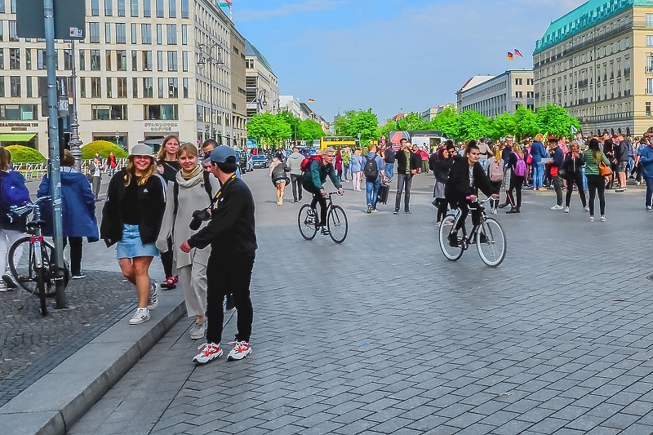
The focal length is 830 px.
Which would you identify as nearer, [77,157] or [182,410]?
[182,410]

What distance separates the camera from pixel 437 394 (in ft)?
18.0

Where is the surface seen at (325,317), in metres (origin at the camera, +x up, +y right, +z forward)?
(-0.99, -0.01, 8.25)

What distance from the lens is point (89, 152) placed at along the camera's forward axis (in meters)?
62.2

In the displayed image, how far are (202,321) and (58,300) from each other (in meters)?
1.82

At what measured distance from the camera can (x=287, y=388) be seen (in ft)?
18.8

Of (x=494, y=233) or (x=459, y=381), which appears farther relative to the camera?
(x=494, y=233)

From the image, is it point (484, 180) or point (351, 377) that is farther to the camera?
point (484, 180)

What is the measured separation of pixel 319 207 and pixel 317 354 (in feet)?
32.9

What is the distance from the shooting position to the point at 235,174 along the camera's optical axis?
22.3 ft

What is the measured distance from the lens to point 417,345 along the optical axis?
6926mm

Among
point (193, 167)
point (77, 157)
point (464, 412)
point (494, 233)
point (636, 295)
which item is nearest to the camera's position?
point (464, 412)

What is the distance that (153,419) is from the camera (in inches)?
205

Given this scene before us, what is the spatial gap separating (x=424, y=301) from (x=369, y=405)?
3.80 m

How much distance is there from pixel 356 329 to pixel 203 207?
5.88 ft

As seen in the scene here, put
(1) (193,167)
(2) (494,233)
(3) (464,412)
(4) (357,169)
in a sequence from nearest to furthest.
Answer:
(3) (464,412), (1) (193,167), (2) (494,233), (4) (357,169)

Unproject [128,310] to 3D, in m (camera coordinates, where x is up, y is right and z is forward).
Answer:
(-0.93, -1.98, 8.32)

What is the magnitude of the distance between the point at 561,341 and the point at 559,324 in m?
0.72

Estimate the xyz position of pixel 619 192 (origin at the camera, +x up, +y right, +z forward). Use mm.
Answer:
(858, 9949, 28156)

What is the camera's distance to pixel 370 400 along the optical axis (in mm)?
5395

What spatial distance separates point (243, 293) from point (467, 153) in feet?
20.2

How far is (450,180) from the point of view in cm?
1214

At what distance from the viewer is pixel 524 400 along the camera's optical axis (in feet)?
17.4
